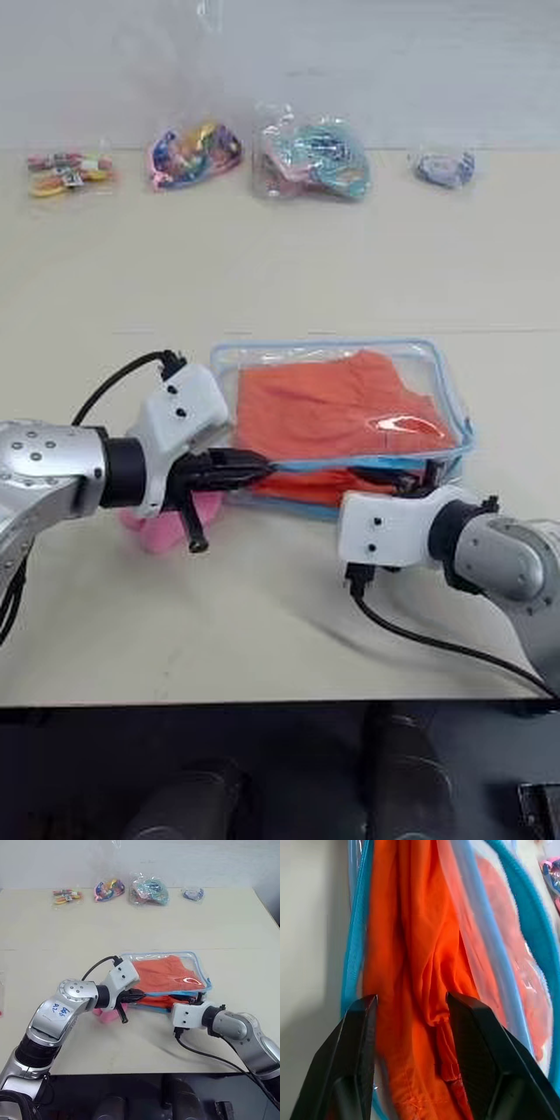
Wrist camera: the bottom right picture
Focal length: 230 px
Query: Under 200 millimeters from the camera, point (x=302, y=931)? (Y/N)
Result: Y
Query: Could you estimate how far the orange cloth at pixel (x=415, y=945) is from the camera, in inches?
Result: 4.1 inches or so.
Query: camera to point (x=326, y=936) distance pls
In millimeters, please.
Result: 111 millimeters or so.
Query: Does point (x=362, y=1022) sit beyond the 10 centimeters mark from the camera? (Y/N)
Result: N
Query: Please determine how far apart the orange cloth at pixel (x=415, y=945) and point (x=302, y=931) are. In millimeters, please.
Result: I'd say 53 millimeters.
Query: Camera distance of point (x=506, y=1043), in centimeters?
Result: It's about 6.7 centimeters away.
